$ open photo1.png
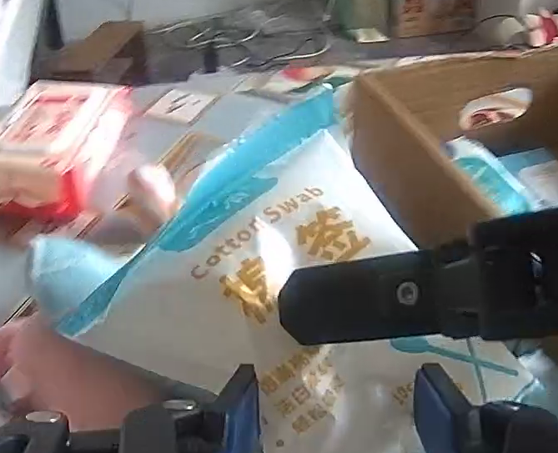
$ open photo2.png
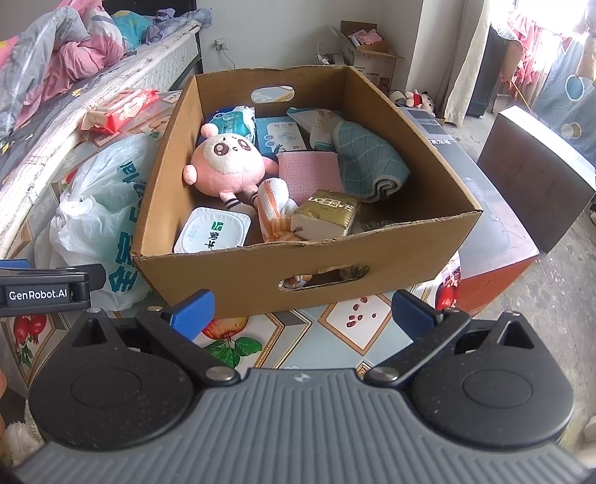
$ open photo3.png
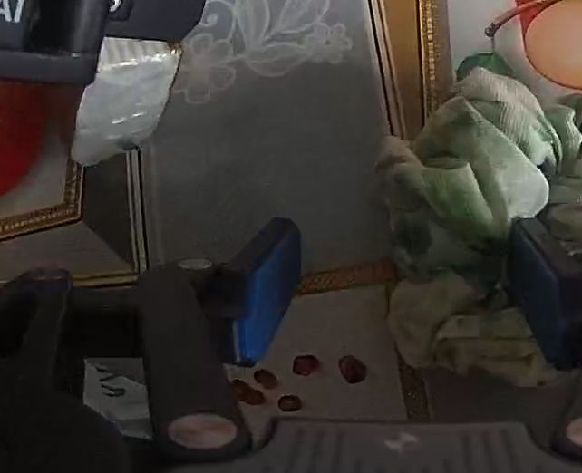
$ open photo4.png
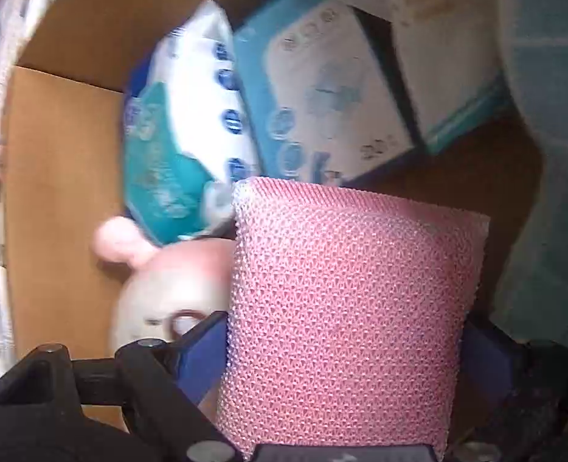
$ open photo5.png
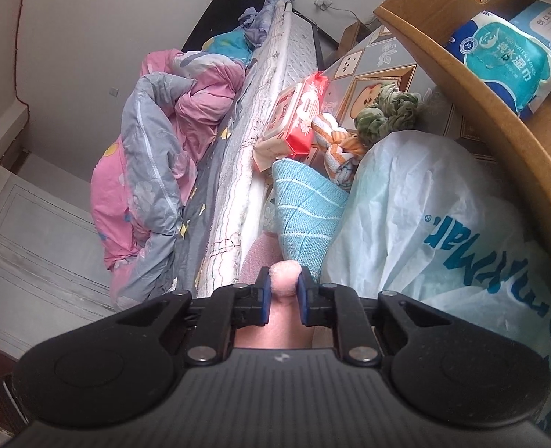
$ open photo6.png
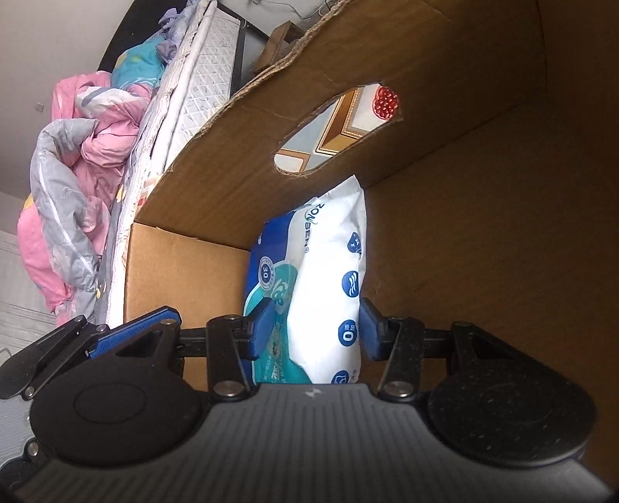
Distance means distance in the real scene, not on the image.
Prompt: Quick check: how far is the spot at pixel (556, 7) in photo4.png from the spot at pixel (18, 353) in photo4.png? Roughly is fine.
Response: 26 centimetres

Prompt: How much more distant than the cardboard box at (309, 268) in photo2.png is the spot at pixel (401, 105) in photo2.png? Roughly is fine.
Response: 120 centimetres

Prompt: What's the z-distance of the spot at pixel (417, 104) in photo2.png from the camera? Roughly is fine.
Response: 144 centimetres

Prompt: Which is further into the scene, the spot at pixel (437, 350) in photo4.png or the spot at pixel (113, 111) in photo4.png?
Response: the spot at pixel (113, 111) in photo4.png

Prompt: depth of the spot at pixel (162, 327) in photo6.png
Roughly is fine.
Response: 8 centimetres

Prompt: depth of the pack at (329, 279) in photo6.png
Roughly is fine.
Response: 12 centimetres

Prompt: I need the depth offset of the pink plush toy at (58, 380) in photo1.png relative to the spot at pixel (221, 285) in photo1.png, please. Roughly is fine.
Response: 16 centimetres

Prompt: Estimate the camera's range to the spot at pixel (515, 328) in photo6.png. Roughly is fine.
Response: 11 centimetres

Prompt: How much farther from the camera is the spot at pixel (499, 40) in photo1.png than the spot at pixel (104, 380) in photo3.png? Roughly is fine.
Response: 147 centimetres

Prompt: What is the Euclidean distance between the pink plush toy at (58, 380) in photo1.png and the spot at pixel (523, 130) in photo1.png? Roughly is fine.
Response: 46 centimetres

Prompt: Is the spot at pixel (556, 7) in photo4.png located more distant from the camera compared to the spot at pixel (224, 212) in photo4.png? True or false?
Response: false

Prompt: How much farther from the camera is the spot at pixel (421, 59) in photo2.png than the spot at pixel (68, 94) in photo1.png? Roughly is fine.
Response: 75 centimetres

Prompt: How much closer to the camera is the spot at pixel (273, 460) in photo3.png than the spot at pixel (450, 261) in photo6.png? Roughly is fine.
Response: 8 centimetres

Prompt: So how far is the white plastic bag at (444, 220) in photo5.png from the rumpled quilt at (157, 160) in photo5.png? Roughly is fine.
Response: 91 centimetres

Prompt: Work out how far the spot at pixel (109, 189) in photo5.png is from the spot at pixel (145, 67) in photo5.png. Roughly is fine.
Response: 67 centimetres

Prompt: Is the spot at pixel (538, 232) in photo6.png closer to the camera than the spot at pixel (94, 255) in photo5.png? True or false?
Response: true

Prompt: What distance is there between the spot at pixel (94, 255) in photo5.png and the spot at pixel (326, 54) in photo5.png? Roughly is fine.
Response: 286 centimetres

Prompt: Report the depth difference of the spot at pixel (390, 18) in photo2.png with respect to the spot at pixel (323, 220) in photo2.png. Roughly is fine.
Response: 118 centimetres

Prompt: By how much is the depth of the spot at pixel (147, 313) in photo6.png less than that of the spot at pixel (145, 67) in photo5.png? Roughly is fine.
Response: 100 centimetres

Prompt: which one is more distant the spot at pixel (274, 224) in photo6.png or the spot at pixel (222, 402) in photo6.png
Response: the spot at pixel (274, 224) in photo6.png

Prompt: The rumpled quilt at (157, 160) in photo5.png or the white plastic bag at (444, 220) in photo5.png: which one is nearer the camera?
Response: the white plastic bag

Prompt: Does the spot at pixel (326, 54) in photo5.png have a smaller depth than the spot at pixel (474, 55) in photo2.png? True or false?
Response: false

